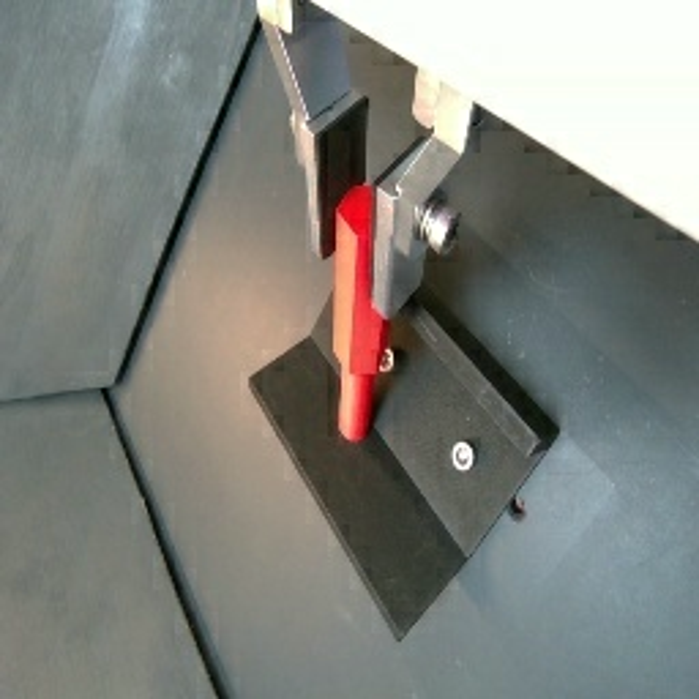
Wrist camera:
range the peg located at [356, 307] to pixel [591, 290] (mm)	97
measured distance pixel [618, 391] to pixel [476, 533] (mm)	71
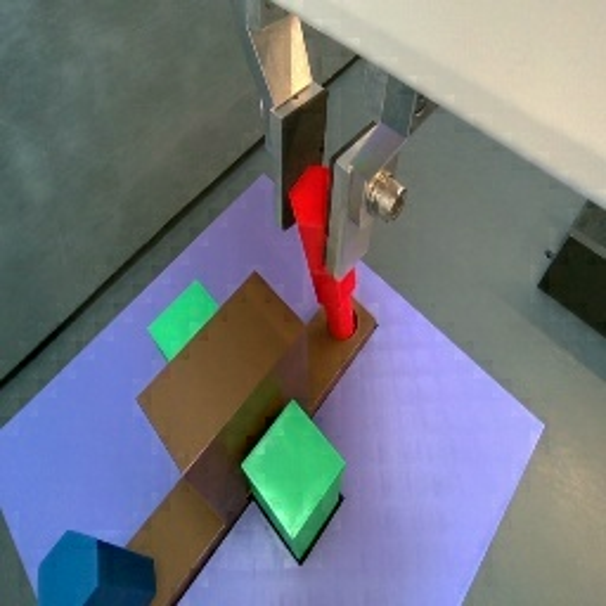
range the brown bar located at [226, 403] to pixel [136, 327] (mm)	135
measured distance pixel [121, 571] to pixel [266, 100] (mm)	142
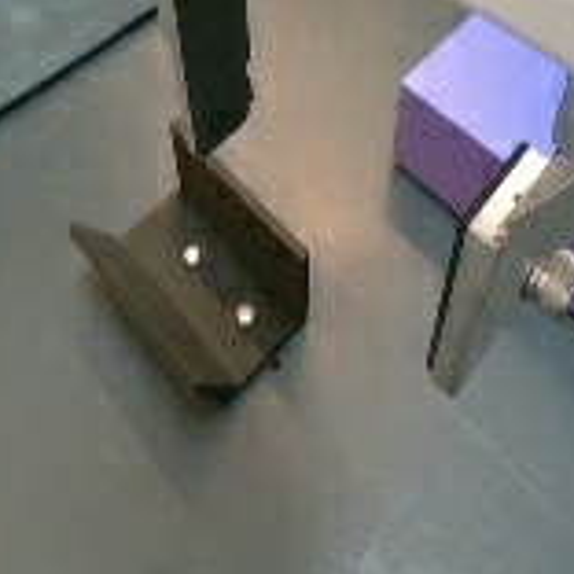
range the fixture located at [207, 281] to pixel [266, 57] (mm)	185
measured distance pixel [296, 185] to pixel [483, 255] (mm)	311
